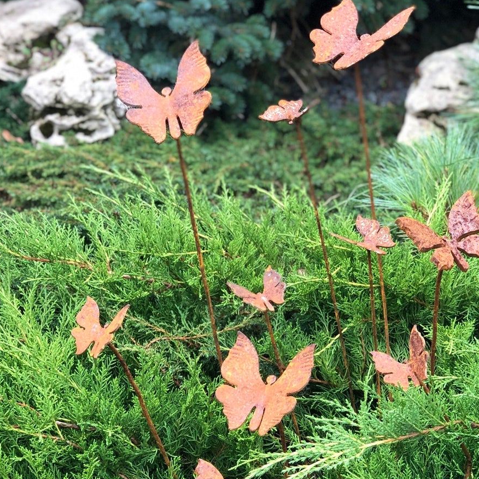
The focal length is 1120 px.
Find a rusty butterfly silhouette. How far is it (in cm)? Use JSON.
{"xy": [259, 390], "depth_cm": 127.8}
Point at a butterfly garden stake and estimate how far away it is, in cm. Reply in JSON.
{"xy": [351, 55], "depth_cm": 133.1}
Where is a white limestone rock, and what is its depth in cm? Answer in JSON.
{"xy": [19, 31], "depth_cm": 274.6}
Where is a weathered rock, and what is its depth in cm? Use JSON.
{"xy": [448, 81], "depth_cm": 259.0}
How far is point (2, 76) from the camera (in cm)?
273.7
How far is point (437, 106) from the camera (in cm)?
257.0
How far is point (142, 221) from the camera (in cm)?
166.6
